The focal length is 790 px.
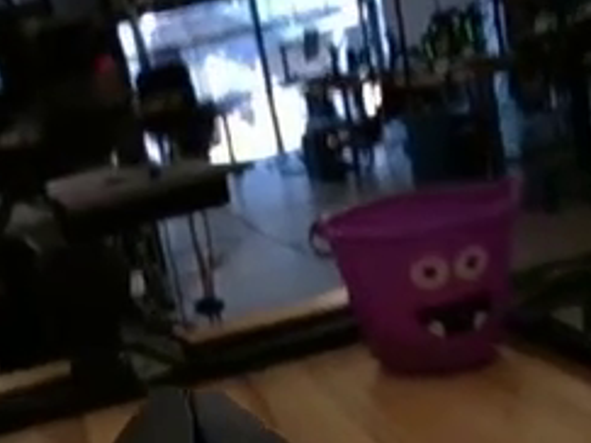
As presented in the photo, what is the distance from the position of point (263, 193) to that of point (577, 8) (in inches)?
82.88

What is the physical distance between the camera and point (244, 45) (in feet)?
18.88

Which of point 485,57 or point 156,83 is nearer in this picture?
point 156,83

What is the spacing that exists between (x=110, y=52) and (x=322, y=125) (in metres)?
5.24

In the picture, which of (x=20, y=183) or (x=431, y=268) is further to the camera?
(x=431, y=268)

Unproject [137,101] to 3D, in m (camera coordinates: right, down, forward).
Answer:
(-0.122, -0.093, 0.607)

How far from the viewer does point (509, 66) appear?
5366 millimetres

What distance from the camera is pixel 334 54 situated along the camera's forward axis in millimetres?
5912

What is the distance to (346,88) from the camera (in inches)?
230.64

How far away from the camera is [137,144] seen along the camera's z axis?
1.961 ft

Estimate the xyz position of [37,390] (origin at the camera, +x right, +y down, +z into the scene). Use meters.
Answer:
(-0.256, 0.169, 0.755)

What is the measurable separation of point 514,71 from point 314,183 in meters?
1.41

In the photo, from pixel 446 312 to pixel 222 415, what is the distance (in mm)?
577

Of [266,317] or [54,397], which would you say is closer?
[54,397]

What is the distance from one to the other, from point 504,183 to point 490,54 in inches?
200.62

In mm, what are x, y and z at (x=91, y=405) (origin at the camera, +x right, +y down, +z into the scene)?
(-193, 174, 726)

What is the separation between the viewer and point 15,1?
1406 mm

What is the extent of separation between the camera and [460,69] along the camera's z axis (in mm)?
5621

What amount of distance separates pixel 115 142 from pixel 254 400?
265 mm

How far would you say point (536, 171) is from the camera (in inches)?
202.36

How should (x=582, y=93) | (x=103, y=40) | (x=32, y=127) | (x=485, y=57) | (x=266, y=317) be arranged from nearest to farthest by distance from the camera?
(x=32, y=127) → (x=103, y=40) → (x=266, y=317) → (x=582, y=93) → (x=485, y=57)

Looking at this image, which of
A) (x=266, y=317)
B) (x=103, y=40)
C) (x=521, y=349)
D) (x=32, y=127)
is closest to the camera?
(x=32, y=127)

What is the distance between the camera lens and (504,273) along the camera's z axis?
2.210ft
